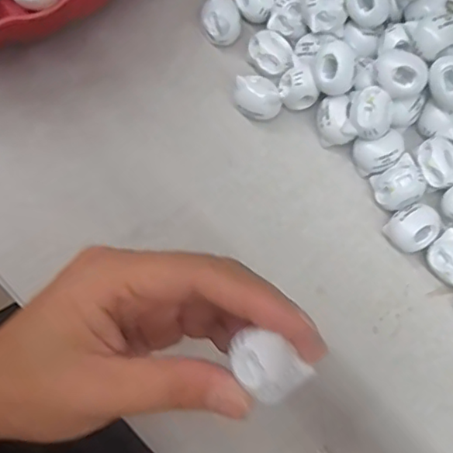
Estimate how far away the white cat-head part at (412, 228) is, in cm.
27.8
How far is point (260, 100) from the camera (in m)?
0.279
